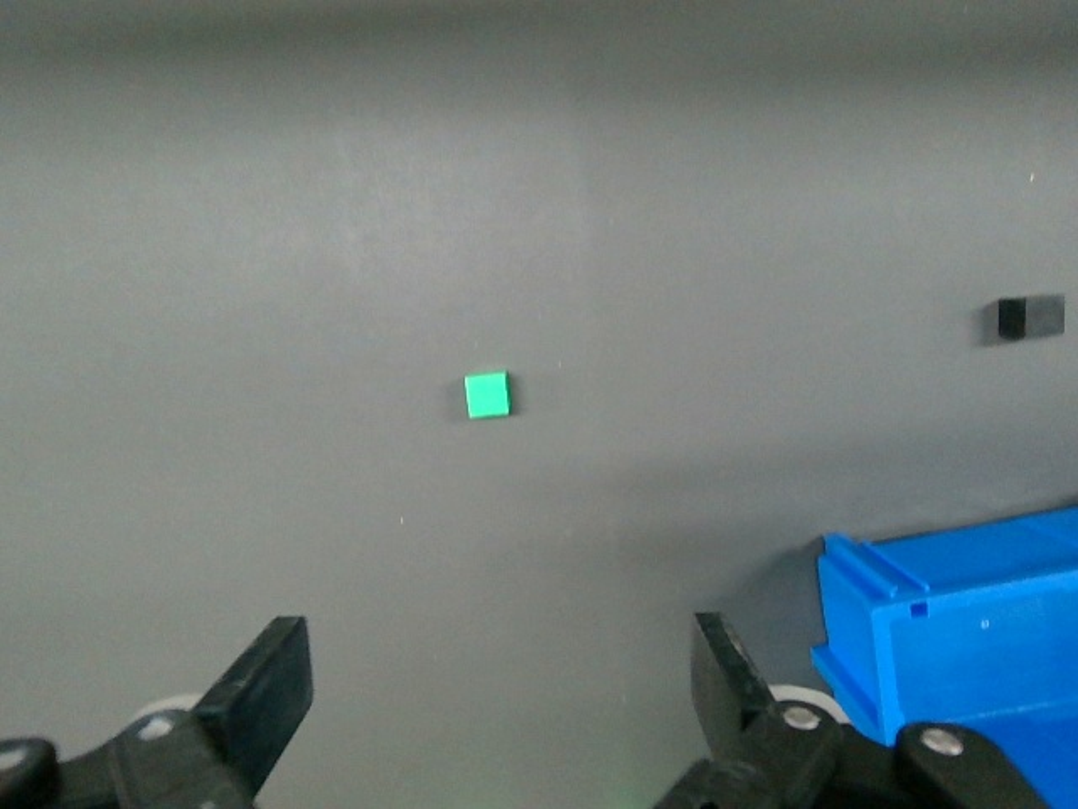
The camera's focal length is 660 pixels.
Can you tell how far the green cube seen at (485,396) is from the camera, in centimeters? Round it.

60 centimeters.

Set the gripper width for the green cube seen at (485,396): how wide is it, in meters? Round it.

0.04 meters.

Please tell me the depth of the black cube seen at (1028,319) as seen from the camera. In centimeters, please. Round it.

59 centimeters.

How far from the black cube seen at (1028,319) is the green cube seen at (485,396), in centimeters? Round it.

50 centimeters.

